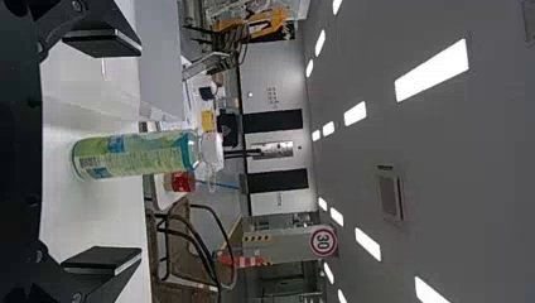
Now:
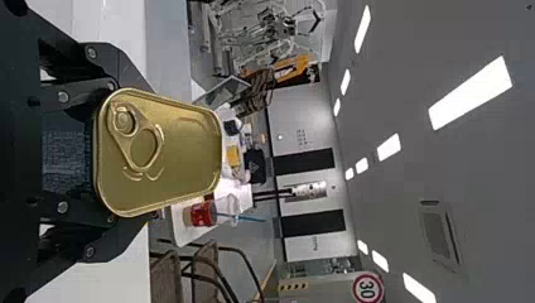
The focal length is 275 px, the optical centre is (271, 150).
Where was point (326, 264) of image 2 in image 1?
[288, 218]
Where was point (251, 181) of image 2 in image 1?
[224, 144]
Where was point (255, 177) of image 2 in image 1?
[227, 140]
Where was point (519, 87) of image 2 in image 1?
[475, 71]
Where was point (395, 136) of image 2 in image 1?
[362, 104]
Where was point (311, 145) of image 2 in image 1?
[281, 105]
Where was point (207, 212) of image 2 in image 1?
[187, 180]
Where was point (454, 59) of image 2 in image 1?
[424, 35]
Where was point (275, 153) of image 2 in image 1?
[245, 110]
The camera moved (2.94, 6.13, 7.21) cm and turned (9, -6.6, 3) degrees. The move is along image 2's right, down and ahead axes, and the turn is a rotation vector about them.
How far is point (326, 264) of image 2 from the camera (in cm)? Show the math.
Match in image 1: (288, 218)
Lens distortion: small
Without the rotation = (288, 218) rotated by (-9, 6.6, -3) degrees = (327, 266)
Disparity in y = 266 - 264 = 2 px, too small to triangulate
Estimated depth ≈ 851.8 cm
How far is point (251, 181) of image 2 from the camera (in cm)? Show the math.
Match in image 1: (224, 144)
Lens distortion: small
Without the rotation = (224, 144) rotated by (-9, 6.6, -3) degrees = (257, 189)
Disparity in y = 189 - 181 = 8 px, too small to triangulate
Estimated depth ≈ 185.4 cm
